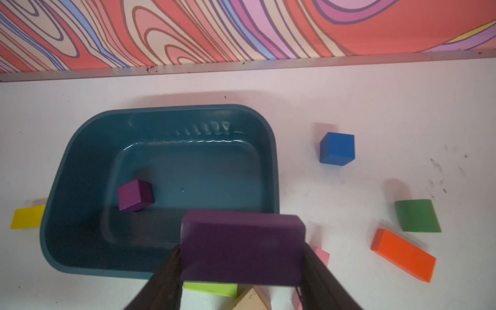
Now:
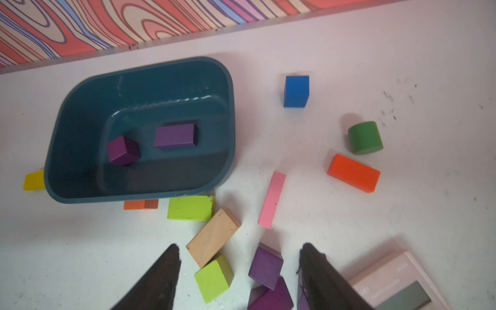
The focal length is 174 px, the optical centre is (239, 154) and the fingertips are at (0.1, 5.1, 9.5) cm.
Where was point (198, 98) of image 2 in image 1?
[225, 141]
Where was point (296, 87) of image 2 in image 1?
[340, 146]
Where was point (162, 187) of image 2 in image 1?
[177, 244]
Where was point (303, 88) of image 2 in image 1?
[348, 148]
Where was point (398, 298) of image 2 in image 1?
out of view
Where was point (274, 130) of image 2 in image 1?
[310, 188]
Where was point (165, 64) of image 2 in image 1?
[194, 108]
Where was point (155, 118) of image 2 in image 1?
[173, 157]
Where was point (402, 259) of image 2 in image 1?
out of view
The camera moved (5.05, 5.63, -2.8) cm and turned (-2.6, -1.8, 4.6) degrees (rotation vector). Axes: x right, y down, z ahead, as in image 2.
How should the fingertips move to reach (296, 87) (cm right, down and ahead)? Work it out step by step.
In image 1: (340, 146)
Lens distortion: small
With the camera's turn undone = (340, 146) rotated by (2.6, 1.8, -4.6) degrees = (347, 129)
Parallax in x = 347 - 296 = 51 px
Pixels from centre = 347 - 239 = 108 px
Depth = (focal length × move right - pixels from centre × move ahead) / parallax = (174 × 5.05 - 108 × (-2.8)) / 51 = (878.7 - (-302.4)) / 51 = 1181.1 / 51 = 23.2 cm
Right of the camera ≈ 7.6 cm
Down from the camera ≈ -8.4 cm
From the fingertips = (right, down, depth) - fingertips = (7.6, -8.4, 23.2) - (0.1, 5.1, 9.5) = (7.5, -13.5, 13.7) cm
Between the fingers? no
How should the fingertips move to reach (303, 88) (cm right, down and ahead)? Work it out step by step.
In image 1: (348, 148)
Lens distortion: small
With the camera's turn undone = (348, 148) rotated by (2.6, 1.8, -4.6) degrees = (355, 131)
Parallax in x = 355 - 303 = 52 px
Pixels from centre = 355 - 239 = 116 px
Depth = (focal length × move right - pixels from centre × move ahead) / parallax = (174 × 5.05 - 116 × (-2.8)) / 52 = (878.7 - (-324.8)) / 52 = 1203.5 / 52 = 23.1 cm
Right of the camera ≈ 8.5 cm
Down from the camera ≈ -8.3 cm
From the fingertips = (right, down, depth) - fingertips = (8.5, -8.3, 23.1) - (0.1, 5.1, 9.5) = (8.4, -13.4, 13.6) cm
Between the fingers? no
